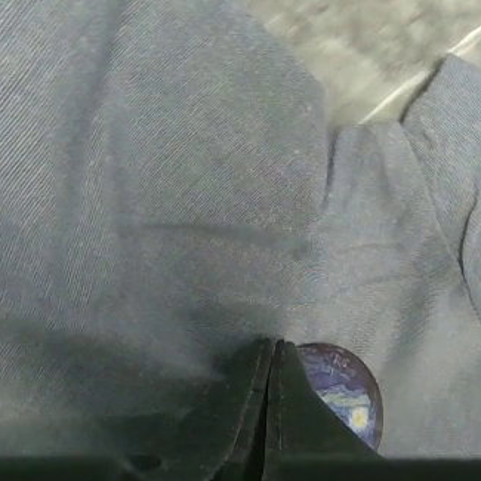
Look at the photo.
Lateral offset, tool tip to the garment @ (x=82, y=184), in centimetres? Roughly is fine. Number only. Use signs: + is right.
-4

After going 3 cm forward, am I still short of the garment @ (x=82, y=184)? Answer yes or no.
No

